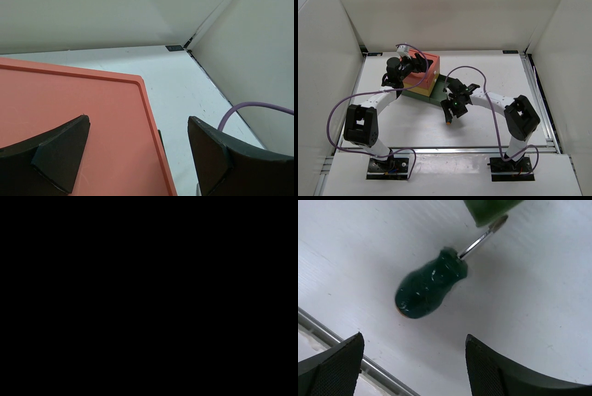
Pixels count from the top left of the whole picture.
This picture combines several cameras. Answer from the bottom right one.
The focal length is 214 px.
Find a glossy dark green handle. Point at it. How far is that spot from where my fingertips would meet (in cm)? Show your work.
Where the fingertips would meet: pixel (413, 339), depth ≈ 14.9 cm
Glossy dark green handle: pixel (430, 288), depth ≈ 14.9 cm
Forward = object depth - fingertip depth = 14.9 - 14.9 = 0.0 cm
Right of the fingertips ≈ 1.2 cm
Down from the fingertips ≈ -3.6 cm
Straight-line distance = √(forward² + right² + down²) = √(0.0² + 1.2² + (-3.6)²) = 3.8 cm
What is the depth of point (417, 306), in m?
0.16
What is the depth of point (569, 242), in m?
0.13
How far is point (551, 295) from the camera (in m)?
0.15
